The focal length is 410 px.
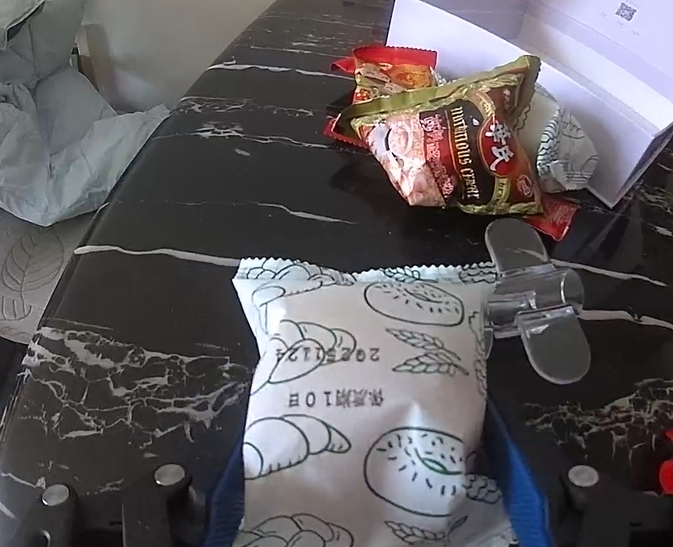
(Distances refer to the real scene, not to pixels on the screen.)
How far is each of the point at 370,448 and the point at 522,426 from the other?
0.037m

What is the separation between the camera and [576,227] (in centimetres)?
20.6

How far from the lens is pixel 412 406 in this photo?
85mm

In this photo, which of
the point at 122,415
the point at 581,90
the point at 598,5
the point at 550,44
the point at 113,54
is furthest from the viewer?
the point at 113,54

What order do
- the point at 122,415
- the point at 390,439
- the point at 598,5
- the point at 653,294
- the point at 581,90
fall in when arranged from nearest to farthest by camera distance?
the point at 390,439, the point at 122,415, the point at 653,294, the point at 581,90, the point at 598,5

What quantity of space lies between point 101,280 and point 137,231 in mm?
30

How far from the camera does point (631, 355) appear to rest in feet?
0.511

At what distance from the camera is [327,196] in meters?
0.200

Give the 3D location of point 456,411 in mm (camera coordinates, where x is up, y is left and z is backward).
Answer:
(-31, -27, -87)

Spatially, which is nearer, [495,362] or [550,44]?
[495,362]

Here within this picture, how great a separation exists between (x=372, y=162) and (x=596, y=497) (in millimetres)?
194

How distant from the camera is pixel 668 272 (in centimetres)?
19.3

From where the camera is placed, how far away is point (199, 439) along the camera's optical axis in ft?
0.410

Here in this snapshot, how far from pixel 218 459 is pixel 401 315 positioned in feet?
0.186

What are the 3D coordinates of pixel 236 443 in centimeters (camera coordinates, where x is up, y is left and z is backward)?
(-3.8, 2.3, -8.6)

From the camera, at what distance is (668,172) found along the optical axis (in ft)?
0.891

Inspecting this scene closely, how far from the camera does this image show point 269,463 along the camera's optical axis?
8.1 cm

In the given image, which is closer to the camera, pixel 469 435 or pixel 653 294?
pixel 469 435

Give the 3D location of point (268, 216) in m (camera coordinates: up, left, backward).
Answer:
(0.026, 0.032, -0.188)

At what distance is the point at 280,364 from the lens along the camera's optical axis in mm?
95

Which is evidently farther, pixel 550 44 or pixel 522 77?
pixel 550 44

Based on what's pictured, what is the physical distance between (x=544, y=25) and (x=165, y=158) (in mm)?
426

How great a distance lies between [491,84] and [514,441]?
151 millimetres
